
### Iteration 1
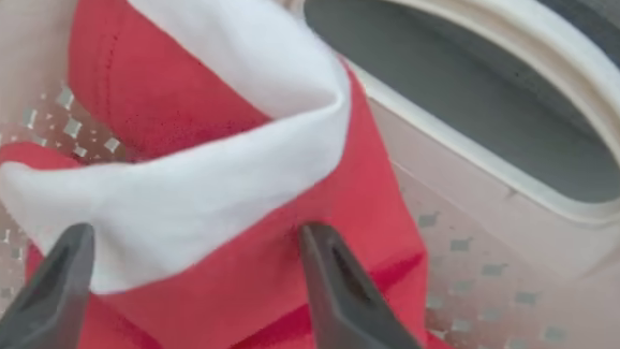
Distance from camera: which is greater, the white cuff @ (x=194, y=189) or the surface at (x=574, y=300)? the surface at (x=574, y=300)
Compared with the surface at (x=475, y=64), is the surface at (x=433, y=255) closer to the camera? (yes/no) yes

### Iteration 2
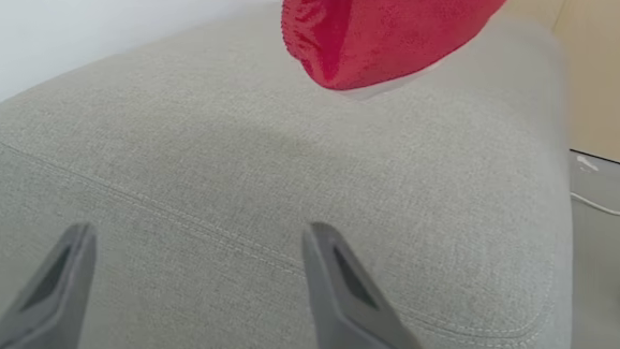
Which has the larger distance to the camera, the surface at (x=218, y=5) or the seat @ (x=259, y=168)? Probably the surface at (x=218, y=5).

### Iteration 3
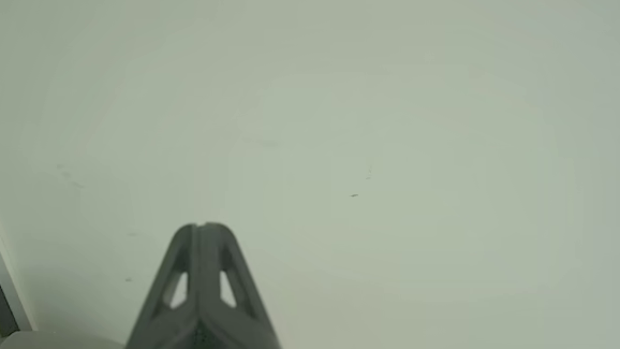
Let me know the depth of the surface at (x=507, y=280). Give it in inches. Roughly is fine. Close to 28 inches.
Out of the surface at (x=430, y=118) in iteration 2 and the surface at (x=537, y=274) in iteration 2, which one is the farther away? My answer is the surface at (x=430, y=118) in iteration 2.
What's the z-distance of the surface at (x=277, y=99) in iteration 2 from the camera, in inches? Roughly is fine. 21 inches or so.
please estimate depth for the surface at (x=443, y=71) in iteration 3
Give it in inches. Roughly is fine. About 25 inches from the camera.
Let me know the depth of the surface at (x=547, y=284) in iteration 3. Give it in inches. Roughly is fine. 28 inches from the camera.
